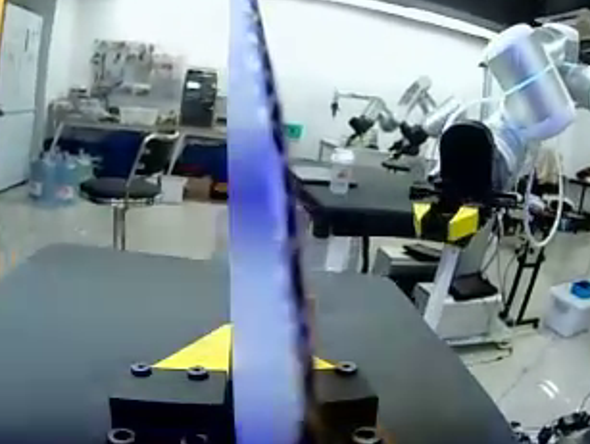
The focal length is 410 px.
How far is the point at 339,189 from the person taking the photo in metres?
1.56

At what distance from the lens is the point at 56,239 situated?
8.350 feet

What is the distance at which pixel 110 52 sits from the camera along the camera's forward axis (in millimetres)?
4311

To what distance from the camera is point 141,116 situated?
4.18 metres

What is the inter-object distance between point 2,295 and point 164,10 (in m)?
4.83

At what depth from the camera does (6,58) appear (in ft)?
9.62

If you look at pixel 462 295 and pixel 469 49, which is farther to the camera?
pixel 469 49

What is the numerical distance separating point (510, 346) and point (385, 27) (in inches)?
167.58

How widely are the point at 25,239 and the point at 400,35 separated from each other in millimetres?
4859

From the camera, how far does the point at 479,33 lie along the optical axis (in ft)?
15.84

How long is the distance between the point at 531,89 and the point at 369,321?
420 millimetres

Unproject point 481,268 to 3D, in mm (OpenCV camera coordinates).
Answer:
(1021, 268, 2051)

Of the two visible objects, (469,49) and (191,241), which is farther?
(469,49)

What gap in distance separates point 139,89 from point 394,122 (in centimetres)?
348.9

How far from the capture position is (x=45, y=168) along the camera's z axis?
314.6cm

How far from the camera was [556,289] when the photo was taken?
227.1 cm

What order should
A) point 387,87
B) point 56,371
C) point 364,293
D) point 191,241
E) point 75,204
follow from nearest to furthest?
point 56,371 → point 364,293 → point 191,241 → point 75,204 → point 387,87

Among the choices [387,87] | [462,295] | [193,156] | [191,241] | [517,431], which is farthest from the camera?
[387,87]

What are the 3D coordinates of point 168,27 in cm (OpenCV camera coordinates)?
(-151.2, -236.0, 436.4)

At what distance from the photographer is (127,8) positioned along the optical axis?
422.3cm

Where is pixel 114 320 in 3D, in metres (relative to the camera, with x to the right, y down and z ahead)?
(-0.234, 0.135, 0.489)

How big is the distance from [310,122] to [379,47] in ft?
4.50

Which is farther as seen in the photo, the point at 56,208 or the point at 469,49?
the point at 469,49
